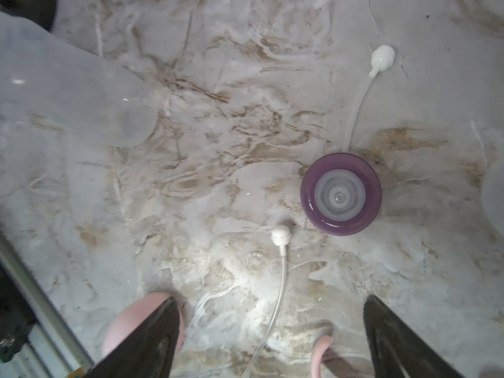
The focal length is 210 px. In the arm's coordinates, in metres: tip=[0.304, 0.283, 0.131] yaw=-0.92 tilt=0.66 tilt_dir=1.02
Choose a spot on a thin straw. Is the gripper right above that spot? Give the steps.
Thin straw: pixel (283, 278)
Going straight down, the gripper lands at: (305, 263)
Gap right in the image ≈ -0.022 m
Gap up in the image ≈ -0.015 m
Image right, in the arm's axes = (cos(yaw), sin(yaw)) = (cos(-0.92), sin(-0.92)) = (0.606, -0.796)
Image up, in the arm's axes = (-sin(yaw), cos(yaw)) = (0.796, 0.606)
Move = gap right × image right + gap up × image up = -0.022 × (0.606, -0.796) + (-0.015) × (0.796, 0.606) = (-0.025, 0.008) m
Goal = tip + move = (0.304, 0.283) + (-0.025, 0.008) = (0.279, 0.291) m
Distance to move = √((-0.025)² + 0.008²) = 0.026 m
Lined up (within 0.02 m)? 0.026 ≥ 0.02, so no
